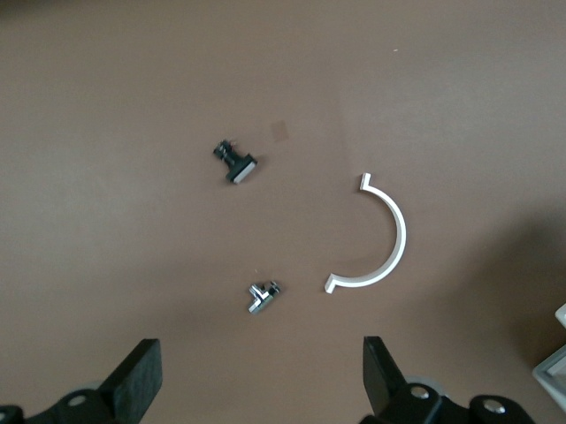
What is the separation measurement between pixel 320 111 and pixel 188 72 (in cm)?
21.3

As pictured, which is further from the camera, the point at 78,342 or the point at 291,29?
the point at 78,342

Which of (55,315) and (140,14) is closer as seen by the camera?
(140,14)

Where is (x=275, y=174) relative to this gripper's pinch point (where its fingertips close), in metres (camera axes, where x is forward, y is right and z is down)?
(0.375, -0.006, -0.127)

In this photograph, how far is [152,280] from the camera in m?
0.557

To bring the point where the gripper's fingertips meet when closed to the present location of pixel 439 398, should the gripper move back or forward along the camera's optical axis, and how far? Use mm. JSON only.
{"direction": "back", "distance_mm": 63}

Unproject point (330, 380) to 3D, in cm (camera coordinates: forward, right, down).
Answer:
(56.6, 7.4, 27.3)

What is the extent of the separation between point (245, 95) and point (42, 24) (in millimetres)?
332

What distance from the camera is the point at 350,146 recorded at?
0.534 meters

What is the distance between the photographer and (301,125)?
0.533m

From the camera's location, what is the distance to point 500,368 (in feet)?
1.832

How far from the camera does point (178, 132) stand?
0.537m

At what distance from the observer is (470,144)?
530 mm

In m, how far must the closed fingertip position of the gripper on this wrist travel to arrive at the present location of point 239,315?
0.413

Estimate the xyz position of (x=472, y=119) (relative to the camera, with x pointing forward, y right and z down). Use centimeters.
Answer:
(52.6, 28.9, -14.9)

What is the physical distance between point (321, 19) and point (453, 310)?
1.650 feet

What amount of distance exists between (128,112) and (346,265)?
0.421 meters

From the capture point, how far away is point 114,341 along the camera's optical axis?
567 millimetres

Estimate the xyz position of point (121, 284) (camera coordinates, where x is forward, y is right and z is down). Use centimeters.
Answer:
(55.9, -26.9, 11.3)

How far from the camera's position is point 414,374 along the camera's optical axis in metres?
0.562

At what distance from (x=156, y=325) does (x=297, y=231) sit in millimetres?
280

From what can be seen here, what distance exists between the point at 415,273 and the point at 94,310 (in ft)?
1.736

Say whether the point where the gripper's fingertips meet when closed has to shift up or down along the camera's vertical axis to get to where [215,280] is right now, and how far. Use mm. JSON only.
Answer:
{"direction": "down", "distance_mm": 43}

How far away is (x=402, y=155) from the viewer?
53.3 cm
